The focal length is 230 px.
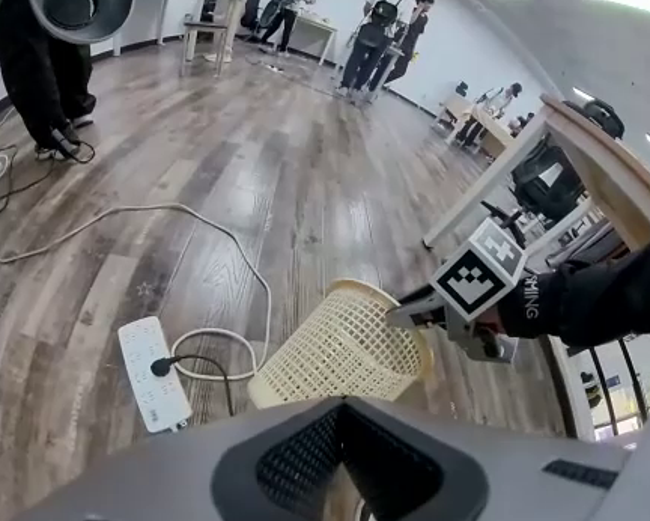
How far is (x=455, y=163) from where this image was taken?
97.49 inches

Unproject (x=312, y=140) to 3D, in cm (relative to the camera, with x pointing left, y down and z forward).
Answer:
(8.1, -70.1, 127.2)

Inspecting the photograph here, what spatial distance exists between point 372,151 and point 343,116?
0.633 meters

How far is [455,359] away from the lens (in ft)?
2.092

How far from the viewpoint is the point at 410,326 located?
0.290 metres

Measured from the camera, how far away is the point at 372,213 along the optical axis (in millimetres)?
990

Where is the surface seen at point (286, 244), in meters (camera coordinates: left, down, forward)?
(0.119, -0.050, 0.702)

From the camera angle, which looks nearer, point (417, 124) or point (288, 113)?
point (288, 113)

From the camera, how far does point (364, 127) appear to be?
1.868 metres

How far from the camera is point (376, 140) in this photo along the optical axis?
1733mm

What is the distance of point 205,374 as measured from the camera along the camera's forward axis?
410 millimetres

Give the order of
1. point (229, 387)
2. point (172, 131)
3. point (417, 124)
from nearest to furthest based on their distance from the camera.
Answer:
point (229, 387) → point (172, 131) → point (417, 124)

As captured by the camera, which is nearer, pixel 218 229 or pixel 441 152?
pixel 218 229

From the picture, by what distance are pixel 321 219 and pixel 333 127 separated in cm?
110.5

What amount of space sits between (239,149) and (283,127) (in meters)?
0.452

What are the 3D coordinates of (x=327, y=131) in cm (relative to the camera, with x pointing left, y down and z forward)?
(-0.6, -87.2, 145.5)

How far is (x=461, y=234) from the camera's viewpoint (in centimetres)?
123.6

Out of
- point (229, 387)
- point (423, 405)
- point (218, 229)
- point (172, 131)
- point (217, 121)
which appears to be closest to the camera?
point (229, 387)

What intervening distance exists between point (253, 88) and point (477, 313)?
7.257ft

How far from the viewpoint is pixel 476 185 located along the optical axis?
781 mm

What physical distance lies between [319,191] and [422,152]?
66.20 inches

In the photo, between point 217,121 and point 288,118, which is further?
point 288,118

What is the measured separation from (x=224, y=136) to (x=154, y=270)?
786 mm
